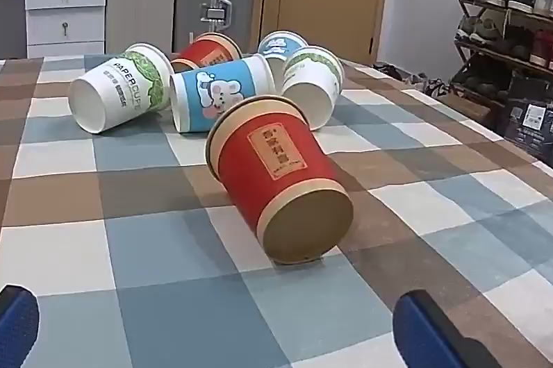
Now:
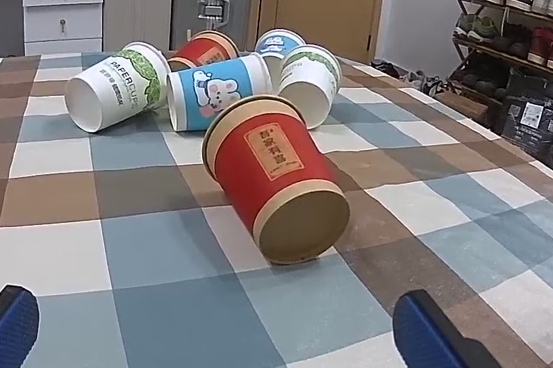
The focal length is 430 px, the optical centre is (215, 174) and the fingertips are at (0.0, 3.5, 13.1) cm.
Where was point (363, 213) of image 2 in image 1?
[366, 213]
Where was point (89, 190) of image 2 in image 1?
[92, 190]
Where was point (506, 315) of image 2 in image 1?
[510, 315]
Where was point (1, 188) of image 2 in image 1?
[4, 188]
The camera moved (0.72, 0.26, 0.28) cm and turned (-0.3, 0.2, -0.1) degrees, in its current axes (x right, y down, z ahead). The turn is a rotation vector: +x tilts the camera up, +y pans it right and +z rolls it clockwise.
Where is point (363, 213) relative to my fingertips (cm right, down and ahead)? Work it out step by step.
Match in image 1: (366, 213)
Lens distortion: small
With the camera's turn undone = (366, 213) rotated by (0.3, -0.2, 0.1) degrees = (364, 211)
Shift in y = 211 - 213 = -2 px, too small to triangulate
Estimated depth ≈ 33.5 cm
Right of the camera ≈ 12.1 cm
Down from the camera ≈ 3.2 cm
Offset = (right, down, depth) - fingertips = (12.1, 3.2, 33.5) - (0.0, 3.5, 13.1) = (12.1, -0.3, 20.4) cm
Between the fingers? no
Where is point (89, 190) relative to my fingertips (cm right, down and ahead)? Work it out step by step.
Match in image 1: (92, 190)
Lens distortion: small
With the camera's turn undone = (92, 190) rotated by (0.3, -0.2, 0.1) degrees = (90, 188)
Shift in y = 188 - 190 = -2 px, too small to triangulate
Estimated depth ≈ 33.7 cm
Right of the camera ≈ -10.3 cm
Down from the camera ≈ 1.3 cm
Offset = (right, down, depth) - fingertips = (-10.3, 1.3, 33.7) - (0.0, 3.5, 13.1) = (-10.3, -2.2, 20.6) cm
Between the fingers? no
